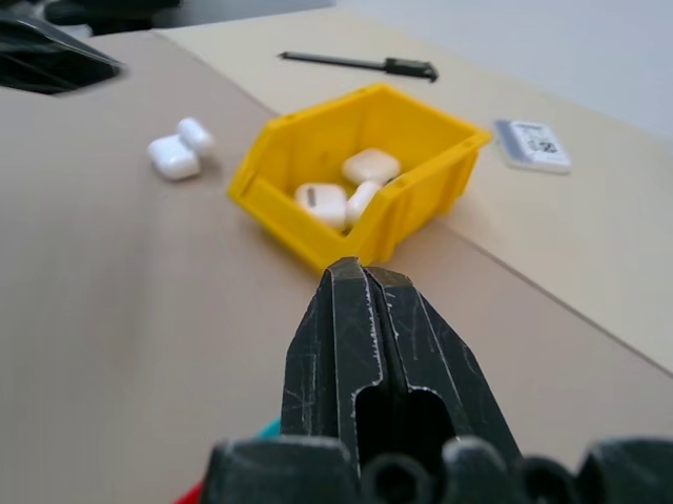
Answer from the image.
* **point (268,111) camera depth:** 17 in.
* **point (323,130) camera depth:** 13 in.
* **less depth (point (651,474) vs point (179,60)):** Point (651,474).
